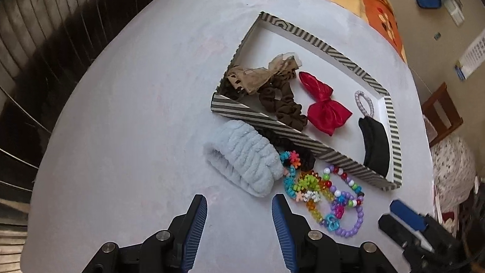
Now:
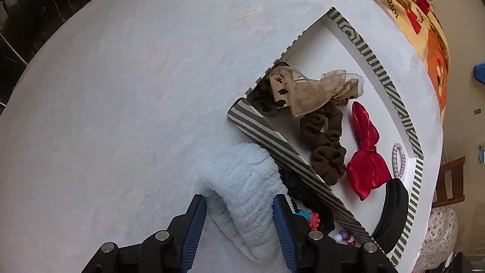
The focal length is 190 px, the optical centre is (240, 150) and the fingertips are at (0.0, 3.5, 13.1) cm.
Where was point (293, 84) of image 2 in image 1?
[242, 75]
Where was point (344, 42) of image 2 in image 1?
[281, 33]
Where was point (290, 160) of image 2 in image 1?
[261, 122]
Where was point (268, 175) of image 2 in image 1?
[245, 132]
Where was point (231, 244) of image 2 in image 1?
[241, 190]
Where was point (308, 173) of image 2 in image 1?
[279, 128]
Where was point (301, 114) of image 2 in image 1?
[254, 90]
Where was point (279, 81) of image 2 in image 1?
[234, 77]
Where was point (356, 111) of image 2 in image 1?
[303, 77]
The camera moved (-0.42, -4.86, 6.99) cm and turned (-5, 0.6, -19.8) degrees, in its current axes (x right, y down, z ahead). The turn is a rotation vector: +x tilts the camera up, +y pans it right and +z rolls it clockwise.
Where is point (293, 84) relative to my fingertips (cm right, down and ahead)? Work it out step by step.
In image 1: (242, 75)
Lens distortion: small
Without the rotation = (242, 75) rotated by (5, -0.6, 19.8) degrees = (269, 61)
Shift in x = 269 - 293 = -24 px
Pixels from centre = 269 - 240 = 29 px
Depth = (focal length * move right - pixels from centre * move ahead) / shift = (190 * (-0.42) - 29 * 6.99) / (-24) = (-79.8 - 202.71) / (-24) = -282.51 / (-24) = 11.8 cm
Right of the camera ~ 3.6 cm
Down from the camera ~ -4.4 cm
From the fingertips = (right, down, depth) - fingertips = (3.6, -4.4, 11.8) - (0.0, 3.5, 13.1) = (3.6, -7.9, -1.3) cm
Is that point where the fingertips would close? no
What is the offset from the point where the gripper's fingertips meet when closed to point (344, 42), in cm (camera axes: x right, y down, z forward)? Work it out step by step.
In image 1: (281, 33)
Lens distortion: too large to triangulate
Depth by eye ~ 21.9 cm
Right of the camera ~ 15.7 cm
Down from the camera ~ -16.1 cm
From the fingertips = (right, down, depth) - fingertips = (15.7, -16.1, 21.9) - (0.0, 3.5, 13.1) = (15.7, -19.6, 8.8) cm
Is that point where the fingertips would close? no
